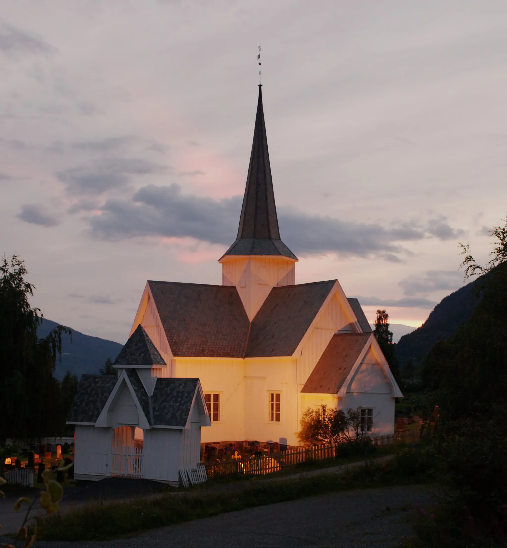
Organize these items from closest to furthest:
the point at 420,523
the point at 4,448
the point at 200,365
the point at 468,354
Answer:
the point at 420,523
the point at 468,354
the point at 4,448
the point at 200,365

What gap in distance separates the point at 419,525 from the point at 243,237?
80.4ft

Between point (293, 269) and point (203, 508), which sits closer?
point (203, 508)

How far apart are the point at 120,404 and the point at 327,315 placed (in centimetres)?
1138

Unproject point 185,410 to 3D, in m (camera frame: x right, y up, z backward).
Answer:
(-2.39, -4.80, -23.20)

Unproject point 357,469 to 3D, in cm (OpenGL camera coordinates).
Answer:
(348, -655, -2212)

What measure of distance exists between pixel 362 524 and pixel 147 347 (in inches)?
481

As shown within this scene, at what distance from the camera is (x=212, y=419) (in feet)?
99.1

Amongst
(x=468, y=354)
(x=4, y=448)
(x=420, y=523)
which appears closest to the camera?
(x=420, y=523)

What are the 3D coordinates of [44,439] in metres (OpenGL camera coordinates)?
(-12.37, -9.81, -39.06)

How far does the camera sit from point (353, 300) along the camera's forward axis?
41281 mm

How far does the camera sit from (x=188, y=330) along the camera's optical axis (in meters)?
31.2

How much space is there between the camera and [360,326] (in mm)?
33594

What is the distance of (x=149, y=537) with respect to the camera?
51.7ft

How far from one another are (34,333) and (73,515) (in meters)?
12.1

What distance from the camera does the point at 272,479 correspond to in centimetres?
2191

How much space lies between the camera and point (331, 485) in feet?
68.4

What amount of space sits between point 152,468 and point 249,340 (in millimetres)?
10721

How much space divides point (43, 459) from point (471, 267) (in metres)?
22.3

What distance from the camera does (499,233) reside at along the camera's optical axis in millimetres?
17297

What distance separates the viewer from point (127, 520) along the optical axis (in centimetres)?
1669

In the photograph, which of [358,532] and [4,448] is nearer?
[358,532]

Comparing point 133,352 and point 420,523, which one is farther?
point 133,352
